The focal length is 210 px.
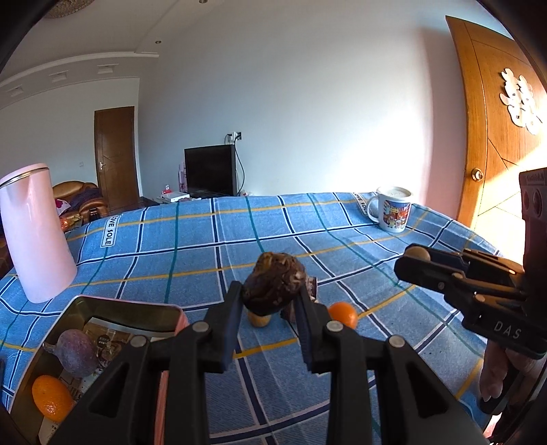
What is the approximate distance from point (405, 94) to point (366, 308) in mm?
1199

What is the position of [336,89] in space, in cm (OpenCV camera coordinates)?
(42.8, -89.2, 101.6)

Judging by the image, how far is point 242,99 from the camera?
58.67 inches

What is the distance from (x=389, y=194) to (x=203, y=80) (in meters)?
2.222

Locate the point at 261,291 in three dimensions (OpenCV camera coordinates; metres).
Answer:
(-0.003, 0.028, 0.100)

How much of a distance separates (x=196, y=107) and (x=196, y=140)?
0.387 meters

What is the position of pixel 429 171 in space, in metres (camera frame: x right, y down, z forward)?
(0.882, -0.343, 0.848)

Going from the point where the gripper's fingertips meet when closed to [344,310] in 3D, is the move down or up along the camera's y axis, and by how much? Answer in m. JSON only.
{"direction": "down", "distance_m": 0.041}

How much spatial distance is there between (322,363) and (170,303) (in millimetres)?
221

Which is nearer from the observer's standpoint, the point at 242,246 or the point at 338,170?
the point at 242,246

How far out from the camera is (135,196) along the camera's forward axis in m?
3.707

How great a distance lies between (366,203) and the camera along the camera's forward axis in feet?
1.731

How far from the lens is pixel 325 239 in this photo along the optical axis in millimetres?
408

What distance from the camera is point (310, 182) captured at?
4.510 feet

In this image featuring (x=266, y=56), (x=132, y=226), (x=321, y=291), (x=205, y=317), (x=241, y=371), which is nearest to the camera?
(x=205, y=317)

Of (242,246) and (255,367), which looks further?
(242,246)

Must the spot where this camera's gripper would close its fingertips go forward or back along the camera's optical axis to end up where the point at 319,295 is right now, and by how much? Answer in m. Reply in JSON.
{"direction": "forward", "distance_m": 0.124}

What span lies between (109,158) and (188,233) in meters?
4.187

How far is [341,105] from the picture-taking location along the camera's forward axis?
104.5 cm

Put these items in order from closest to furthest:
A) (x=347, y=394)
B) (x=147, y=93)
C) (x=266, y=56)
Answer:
(x=347, y=394) < (x=266, y=56) < (x=147, y=93)

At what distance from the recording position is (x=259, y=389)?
0.451ft

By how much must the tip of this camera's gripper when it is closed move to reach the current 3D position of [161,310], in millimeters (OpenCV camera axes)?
(-99, 36, 38)

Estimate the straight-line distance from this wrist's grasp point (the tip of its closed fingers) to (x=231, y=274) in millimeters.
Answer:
173

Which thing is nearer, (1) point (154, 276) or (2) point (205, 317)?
(2) point (205, 317)

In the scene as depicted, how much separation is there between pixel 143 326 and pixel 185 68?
2842 millimetres

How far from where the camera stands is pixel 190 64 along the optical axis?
1.763m

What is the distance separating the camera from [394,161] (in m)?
0.971
